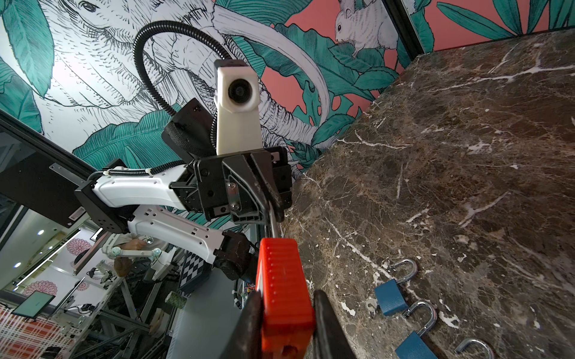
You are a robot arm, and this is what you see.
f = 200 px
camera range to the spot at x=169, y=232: 17.1 inches.
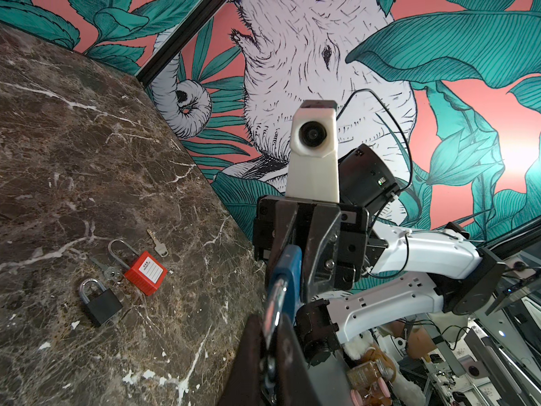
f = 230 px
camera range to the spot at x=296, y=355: 2.8 inches.
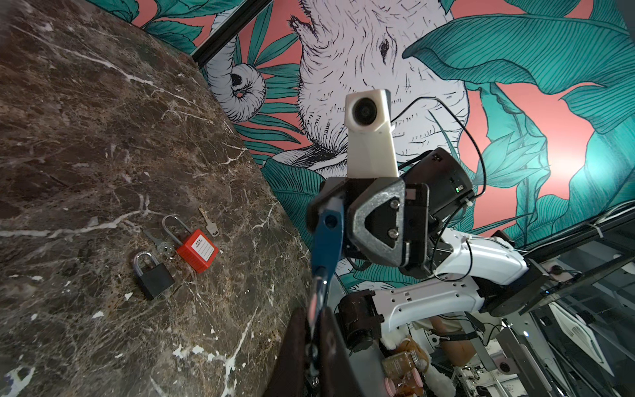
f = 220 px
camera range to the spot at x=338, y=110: 27.0 inches.
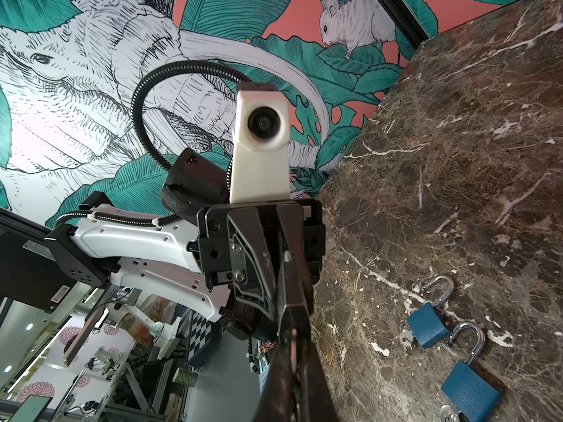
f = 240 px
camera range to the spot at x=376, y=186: 19.3 inches.
